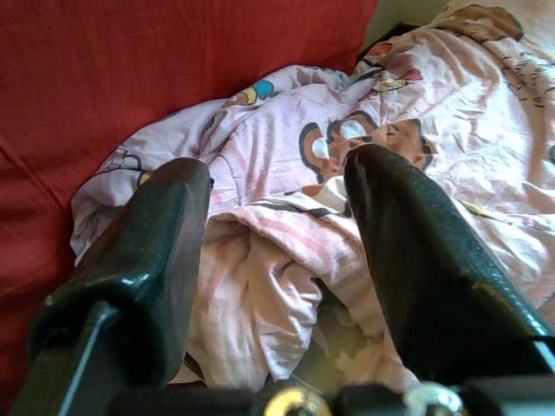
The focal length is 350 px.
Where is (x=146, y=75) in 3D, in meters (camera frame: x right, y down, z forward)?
(-0.148, -0.149, 0.395)

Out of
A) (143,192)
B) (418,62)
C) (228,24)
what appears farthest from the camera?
(418,62)

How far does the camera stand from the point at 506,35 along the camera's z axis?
0.680 metres

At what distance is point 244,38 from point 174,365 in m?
0.462

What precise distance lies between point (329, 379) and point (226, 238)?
0.552 feet

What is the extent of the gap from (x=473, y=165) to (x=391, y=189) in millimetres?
476

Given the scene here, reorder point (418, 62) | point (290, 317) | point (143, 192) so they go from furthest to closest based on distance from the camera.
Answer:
point (418, 62) → point (290, 317) → point (143, 192)

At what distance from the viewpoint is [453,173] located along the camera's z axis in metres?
0.465

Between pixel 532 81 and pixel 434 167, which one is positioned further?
pixel 532 81

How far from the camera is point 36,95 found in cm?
31.1

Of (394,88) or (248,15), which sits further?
(394,88)

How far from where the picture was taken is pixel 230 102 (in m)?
0.495

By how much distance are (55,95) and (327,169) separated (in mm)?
315

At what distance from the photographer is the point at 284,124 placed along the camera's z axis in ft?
1.570

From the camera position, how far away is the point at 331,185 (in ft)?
1.246

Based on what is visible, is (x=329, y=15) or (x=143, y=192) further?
(x=329, y=15)

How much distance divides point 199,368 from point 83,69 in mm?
322

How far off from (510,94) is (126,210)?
66.9 centimetres

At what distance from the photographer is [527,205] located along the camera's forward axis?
421mm

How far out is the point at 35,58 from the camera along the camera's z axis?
289 mm

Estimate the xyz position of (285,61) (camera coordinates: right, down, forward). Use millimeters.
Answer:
(16, -238, 569)

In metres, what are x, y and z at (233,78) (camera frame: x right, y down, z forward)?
(-0.063, -0.189, 0.511)

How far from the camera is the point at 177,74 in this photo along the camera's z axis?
42.7 centimetres
